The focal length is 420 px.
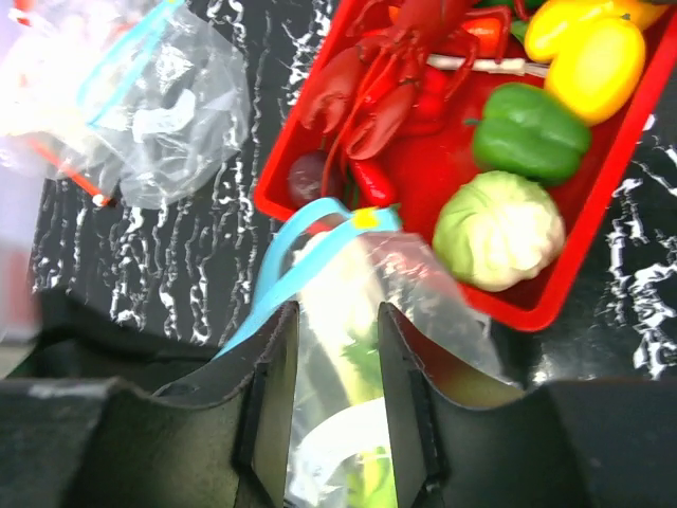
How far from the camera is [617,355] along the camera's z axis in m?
0.335

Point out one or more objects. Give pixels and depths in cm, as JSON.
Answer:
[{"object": "red basket", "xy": [550, 307], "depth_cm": 29.1}, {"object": "pale cabbage", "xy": [497, 228], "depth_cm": 30.0}, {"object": "red lobster", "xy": [392, 74], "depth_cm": 36.6}, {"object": "green pepper", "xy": [529, 132], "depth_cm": 32.6}]

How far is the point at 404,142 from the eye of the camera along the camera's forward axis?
43.7 cm

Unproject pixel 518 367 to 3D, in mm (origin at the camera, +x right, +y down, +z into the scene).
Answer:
(155, 96, 362)

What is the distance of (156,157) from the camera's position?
0.539 metres

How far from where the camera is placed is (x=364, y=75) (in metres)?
0.373

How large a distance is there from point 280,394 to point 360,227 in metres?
0.141

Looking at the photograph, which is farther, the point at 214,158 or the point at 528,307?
the point at 214,158

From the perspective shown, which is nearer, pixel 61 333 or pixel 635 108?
pixel 61 333

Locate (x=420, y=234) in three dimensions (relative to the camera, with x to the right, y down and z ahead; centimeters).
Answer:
(7.8, -2.4, 41.5)

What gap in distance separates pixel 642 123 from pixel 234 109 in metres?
0.448

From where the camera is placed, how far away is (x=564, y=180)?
338 millimetres

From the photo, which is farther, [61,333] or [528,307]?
[528,307]

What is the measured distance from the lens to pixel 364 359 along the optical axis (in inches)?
11.25

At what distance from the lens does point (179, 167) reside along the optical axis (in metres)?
0.531

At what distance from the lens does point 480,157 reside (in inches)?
13.77

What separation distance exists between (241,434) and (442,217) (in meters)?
0.296

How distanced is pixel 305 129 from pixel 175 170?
0.212m
